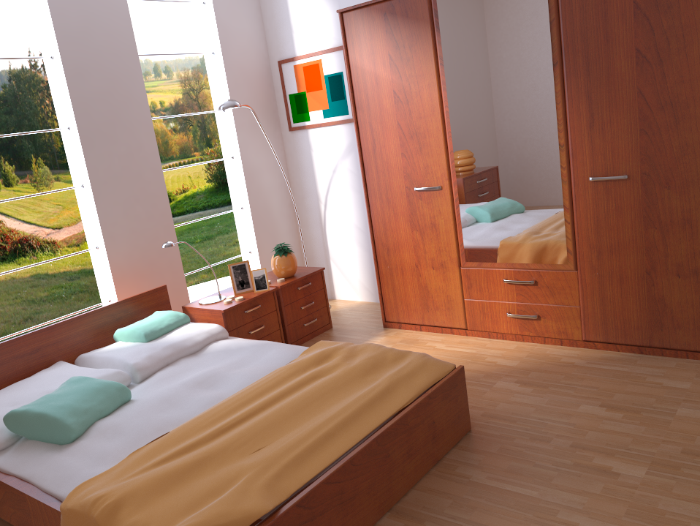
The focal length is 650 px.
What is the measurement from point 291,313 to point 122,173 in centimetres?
134

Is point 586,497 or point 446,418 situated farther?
point 446,418

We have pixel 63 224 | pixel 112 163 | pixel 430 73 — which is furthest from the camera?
pixel 63 224

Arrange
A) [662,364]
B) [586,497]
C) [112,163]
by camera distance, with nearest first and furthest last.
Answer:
[586,497] → [662,364] → [112,163]

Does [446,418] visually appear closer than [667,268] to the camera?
Yes

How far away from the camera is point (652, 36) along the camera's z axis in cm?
287

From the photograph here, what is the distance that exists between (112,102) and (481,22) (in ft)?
7.13

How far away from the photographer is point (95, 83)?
3770 mm

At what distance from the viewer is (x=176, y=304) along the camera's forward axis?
4.26m

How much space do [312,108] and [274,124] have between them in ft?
1.19

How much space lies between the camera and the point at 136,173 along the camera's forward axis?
13.1ft

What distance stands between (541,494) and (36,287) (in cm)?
476

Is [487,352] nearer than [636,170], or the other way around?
[636,170]

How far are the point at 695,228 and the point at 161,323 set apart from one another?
106 inches

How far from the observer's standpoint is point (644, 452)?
243 centimetres

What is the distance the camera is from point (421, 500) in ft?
7.71

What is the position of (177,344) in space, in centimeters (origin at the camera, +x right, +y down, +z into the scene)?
(-88, 42, 331)

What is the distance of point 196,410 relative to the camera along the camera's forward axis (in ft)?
8.68

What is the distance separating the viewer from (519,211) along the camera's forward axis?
3468 millimetres

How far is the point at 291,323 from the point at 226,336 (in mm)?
666

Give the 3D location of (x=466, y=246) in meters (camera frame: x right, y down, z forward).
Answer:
(0.67, -0.09, 3.72)

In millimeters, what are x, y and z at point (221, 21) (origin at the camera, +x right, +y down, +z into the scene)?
(-892, -1676, 4499)

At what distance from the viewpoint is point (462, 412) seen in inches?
107
